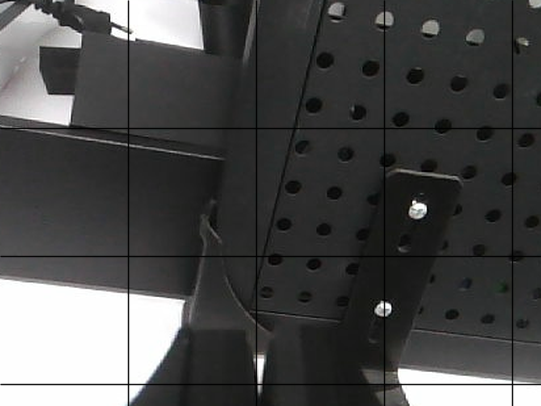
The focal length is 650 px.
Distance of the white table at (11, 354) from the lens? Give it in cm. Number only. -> 25.0
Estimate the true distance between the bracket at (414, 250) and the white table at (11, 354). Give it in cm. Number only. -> 16.2
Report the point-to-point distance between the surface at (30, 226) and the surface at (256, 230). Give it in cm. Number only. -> 10.1
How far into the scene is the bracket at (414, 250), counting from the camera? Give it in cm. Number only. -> 25.4
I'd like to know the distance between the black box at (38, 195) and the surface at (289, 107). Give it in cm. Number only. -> 11.6
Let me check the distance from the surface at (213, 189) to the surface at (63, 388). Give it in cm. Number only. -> 9.8
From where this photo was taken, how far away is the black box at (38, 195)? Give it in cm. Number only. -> 26.9
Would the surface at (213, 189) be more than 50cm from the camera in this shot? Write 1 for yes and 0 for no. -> 0
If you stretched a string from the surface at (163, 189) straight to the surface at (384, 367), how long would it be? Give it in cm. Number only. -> 12.1
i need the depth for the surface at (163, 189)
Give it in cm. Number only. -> 27.2
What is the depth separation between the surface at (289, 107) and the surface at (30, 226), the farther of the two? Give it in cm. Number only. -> 5.0
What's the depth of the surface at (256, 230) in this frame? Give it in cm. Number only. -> 24.7
